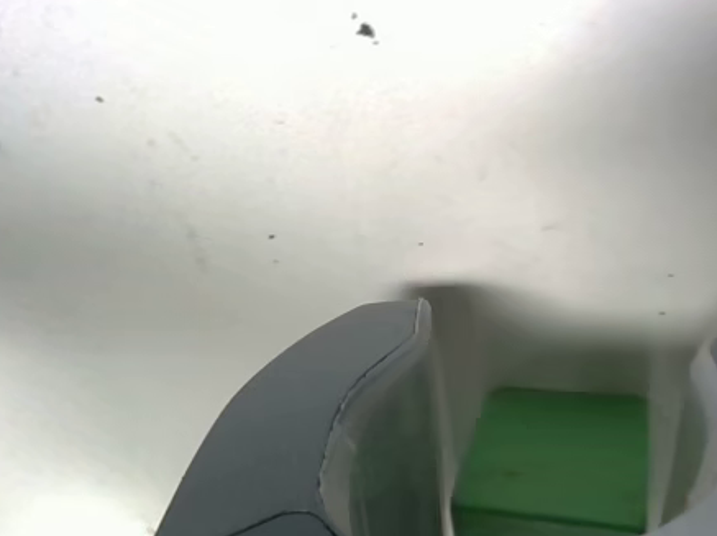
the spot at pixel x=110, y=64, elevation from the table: 0 cm
